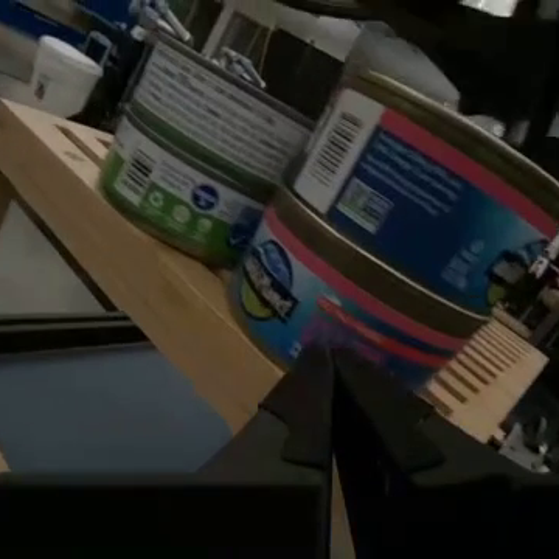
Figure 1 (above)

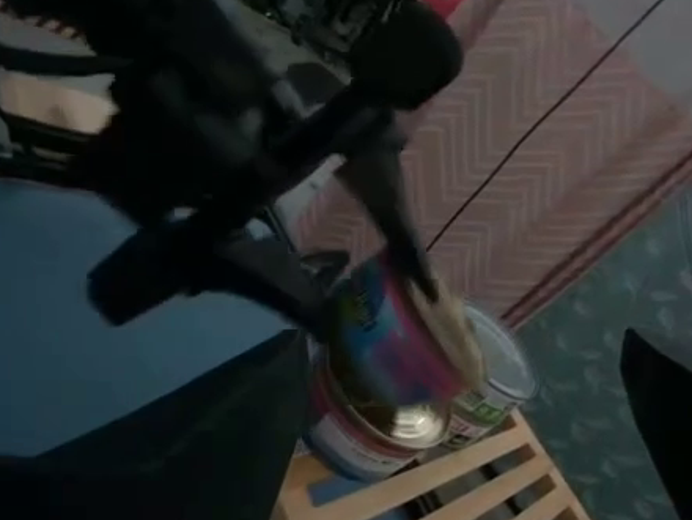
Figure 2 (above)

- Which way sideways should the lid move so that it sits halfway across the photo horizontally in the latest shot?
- left
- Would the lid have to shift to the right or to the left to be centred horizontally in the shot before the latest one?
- right
